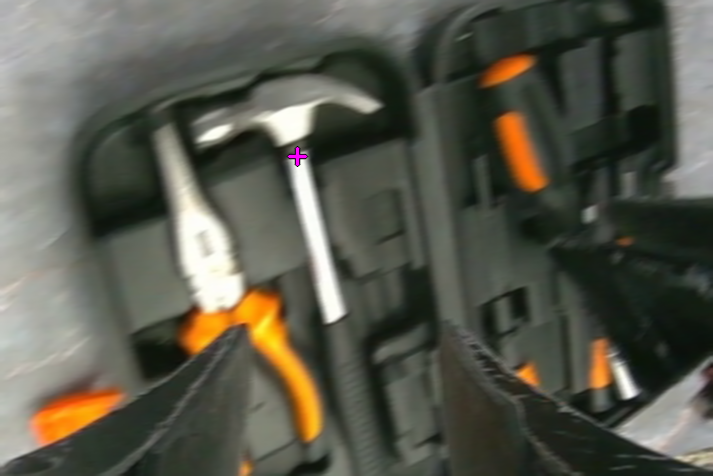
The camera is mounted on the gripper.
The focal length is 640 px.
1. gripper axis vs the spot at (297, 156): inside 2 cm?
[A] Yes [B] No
[B] No
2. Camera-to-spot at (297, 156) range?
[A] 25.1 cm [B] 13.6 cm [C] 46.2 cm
[A] 25.1 cm
